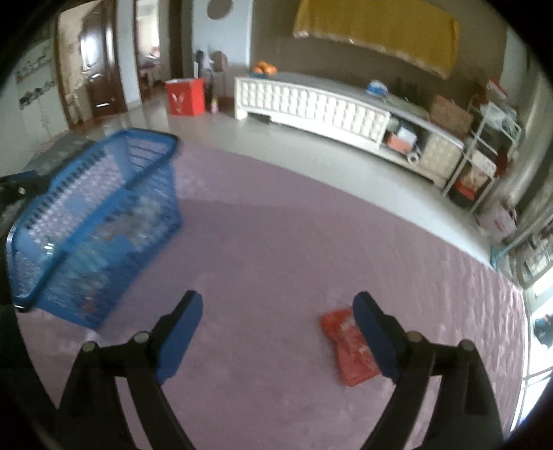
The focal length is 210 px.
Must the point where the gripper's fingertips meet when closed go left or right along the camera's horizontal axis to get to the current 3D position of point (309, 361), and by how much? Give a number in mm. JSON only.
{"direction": "right", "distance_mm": 33}

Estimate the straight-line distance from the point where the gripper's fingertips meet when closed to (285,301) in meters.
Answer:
0.111

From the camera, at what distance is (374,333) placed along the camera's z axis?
0.078 m

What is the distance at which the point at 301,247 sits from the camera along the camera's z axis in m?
0.280

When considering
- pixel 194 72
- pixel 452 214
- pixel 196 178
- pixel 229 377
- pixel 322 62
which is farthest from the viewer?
pixel 194 72

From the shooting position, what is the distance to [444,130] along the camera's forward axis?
910mm

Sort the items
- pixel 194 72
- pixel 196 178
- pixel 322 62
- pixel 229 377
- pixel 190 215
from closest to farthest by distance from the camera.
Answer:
1. pixel 229 377
2. pixel 190 215
3. pixel 196 178
4. pixel 322 62
5. pixel 194 72

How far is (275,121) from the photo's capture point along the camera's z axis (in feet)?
4.703

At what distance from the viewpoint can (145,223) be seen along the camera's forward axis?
0.215 m

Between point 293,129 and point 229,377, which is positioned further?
point 293,129

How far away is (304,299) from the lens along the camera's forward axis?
9.25 inches

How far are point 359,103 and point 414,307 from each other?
1.301m

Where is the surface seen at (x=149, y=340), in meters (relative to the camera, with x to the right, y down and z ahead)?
(-0.050, 0.041, 0.065)

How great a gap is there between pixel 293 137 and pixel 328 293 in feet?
4.443

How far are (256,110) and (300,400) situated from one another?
5.578ft

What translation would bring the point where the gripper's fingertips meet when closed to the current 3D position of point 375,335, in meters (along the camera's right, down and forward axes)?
(0.042, 0.006, -0.052)

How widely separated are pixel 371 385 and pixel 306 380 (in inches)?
2.97

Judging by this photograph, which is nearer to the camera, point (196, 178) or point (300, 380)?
point (300, 380)

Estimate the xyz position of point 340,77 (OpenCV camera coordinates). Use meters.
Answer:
(0.483, -1.201, 1.230)

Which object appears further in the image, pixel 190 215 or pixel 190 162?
pixel 190 162

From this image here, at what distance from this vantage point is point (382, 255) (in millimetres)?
281

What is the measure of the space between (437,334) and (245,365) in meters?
0.254

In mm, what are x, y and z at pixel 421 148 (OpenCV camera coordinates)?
(981, -589, 1095)

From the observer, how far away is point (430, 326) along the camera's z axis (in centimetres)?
21.2

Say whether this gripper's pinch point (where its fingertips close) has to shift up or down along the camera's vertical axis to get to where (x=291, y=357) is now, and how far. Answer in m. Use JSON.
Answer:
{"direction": "down", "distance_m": 0.090}

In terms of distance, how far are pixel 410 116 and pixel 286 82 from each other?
2.792 feet

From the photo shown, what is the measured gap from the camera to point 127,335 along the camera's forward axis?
18.3cm
